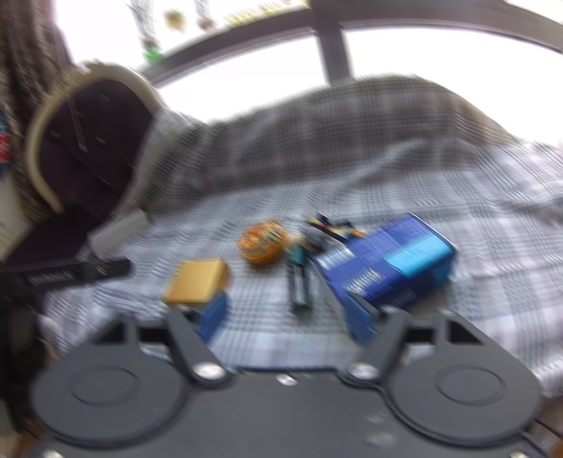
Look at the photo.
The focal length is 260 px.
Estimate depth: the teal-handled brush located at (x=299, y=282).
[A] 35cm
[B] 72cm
A
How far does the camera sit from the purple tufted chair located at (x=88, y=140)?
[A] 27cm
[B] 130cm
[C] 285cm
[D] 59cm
D
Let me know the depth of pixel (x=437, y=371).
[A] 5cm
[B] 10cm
A
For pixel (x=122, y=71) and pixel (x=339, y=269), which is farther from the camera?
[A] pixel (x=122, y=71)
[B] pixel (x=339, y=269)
A
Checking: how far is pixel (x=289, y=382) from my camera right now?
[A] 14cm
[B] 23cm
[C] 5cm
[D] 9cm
C
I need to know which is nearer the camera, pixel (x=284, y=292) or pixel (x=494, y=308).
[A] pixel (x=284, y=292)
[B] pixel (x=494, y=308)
B
